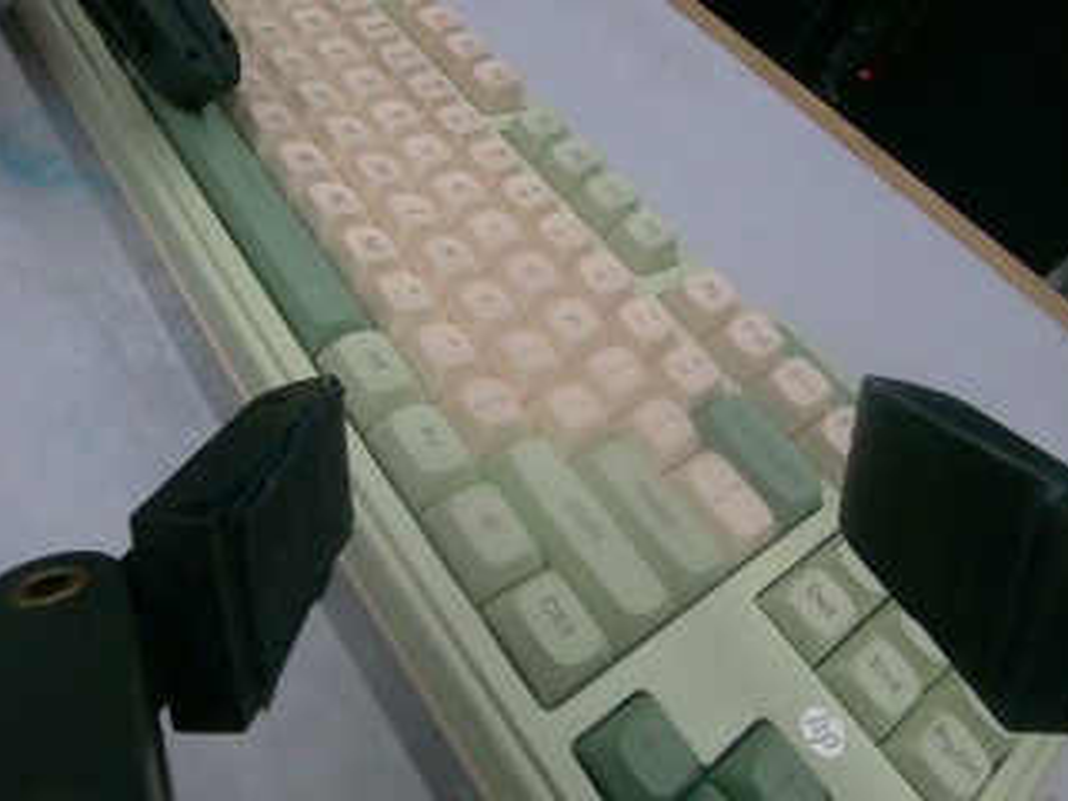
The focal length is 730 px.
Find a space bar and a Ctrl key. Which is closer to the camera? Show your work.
Space bar: at (322, 312), depth ~ 17.1 cm
Ctrl key: at (549, 632), depth ~ 13.9 cm
Depths: 13.9 < 17.1
Closer to the camera: Ctrl key
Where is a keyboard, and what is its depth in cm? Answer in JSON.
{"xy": [652, 635], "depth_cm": 15.1}
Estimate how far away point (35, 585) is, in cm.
6.4
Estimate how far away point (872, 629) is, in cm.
16.4
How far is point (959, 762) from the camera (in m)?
0.149
